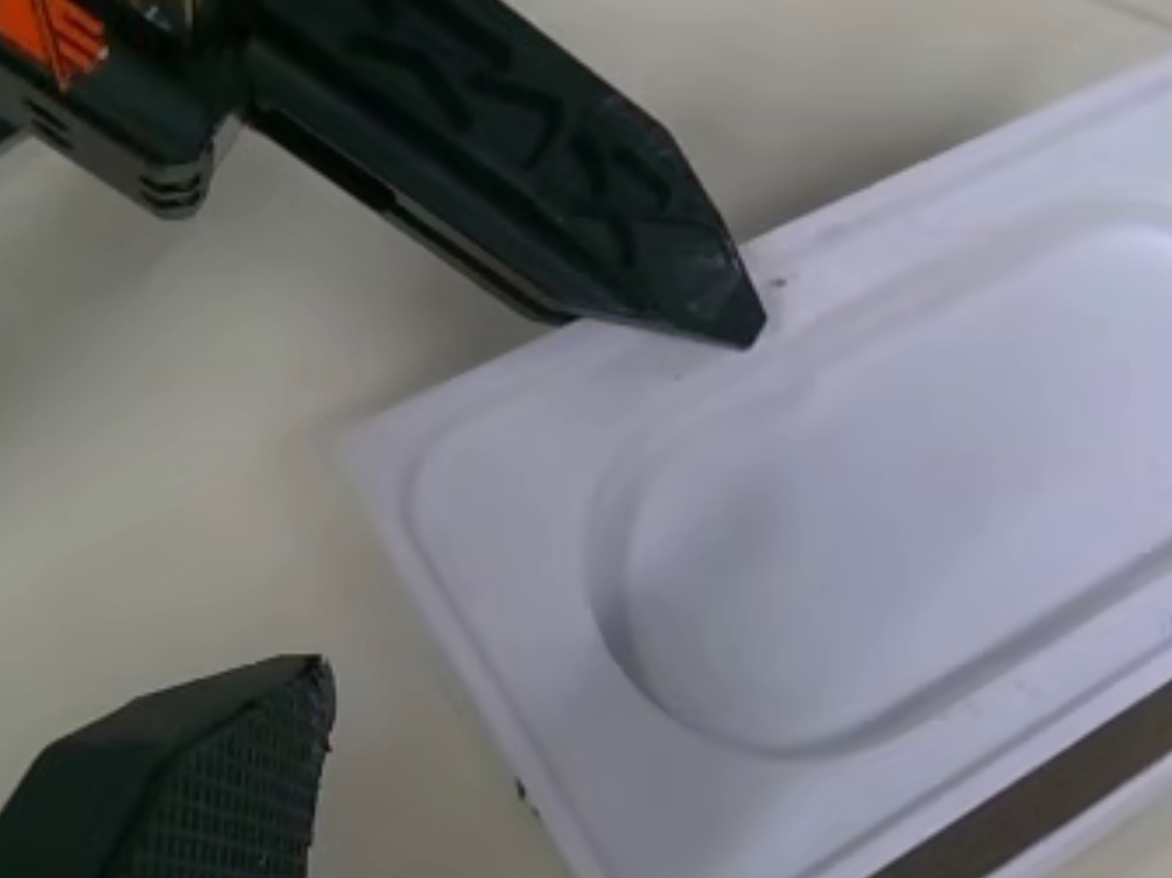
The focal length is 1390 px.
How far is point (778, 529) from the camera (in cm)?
19.2
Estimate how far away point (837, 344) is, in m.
0.202
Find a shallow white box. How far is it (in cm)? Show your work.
Position in the image: (830, 624)
Endpoints: (772, 234), (1148, 799)
Apparent size = √((1148 - 772)² + (799 - 234)²) = 679 px
Real size ≈ 9.6 cm
Distance from the camera = focal length · real size / apparent size = 1390 · 9.6 / 679 = 19.7 cm
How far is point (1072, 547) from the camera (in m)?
0.197
